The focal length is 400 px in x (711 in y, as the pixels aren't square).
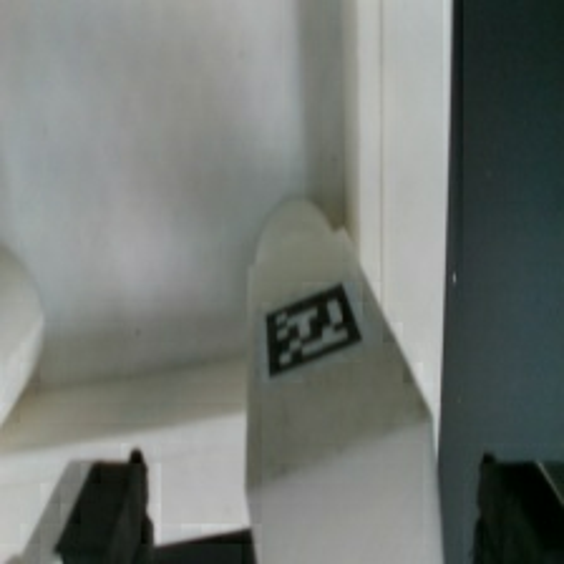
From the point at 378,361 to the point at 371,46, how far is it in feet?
0.20

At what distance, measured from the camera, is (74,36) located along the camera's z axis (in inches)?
5.28

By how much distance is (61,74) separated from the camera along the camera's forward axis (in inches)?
5.36

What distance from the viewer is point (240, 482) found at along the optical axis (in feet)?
0.47

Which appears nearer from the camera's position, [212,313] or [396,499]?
[396,499]

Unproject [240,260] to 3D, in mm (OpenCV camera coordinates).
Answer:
(-18, -4, 153)

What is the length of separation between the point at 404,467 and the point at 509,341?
127mm

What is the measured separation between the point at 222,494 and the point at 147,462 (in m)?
0.03

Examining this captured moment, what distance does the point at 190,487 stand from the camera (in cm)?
14.1

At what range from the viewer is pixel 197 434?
13.8cm

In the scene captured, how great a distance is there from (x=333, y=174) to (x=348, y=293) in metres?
0.06

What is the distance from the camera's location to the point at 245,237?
151 millimetres

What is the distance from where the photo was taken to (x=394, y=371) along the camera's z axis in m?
0.08

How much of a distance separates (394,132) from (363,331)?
0.05 meters

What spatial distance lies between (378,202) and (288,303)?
0.04 m

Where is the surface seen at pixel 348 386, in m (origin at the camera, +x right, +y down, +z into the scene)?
(0.012, 0.012, 0.077)

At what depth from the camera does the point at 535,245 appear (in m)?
0.16

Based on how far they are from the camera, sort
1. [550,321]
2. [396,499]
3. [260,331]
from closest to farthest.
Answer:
[396,499] → [260,331] → [550,321]

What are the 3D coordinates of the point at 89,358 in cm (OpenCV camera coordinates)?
(-7.7, 1.8, 15.6)

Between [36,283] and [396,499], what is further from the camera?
[36,283]

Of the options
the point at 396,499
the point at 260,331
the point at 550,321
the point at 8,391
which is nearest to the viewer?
the point at 396,499

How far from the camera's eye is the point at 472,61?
14.6cm

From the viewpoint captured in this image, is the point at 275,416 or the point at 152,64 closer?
the point at 275,416
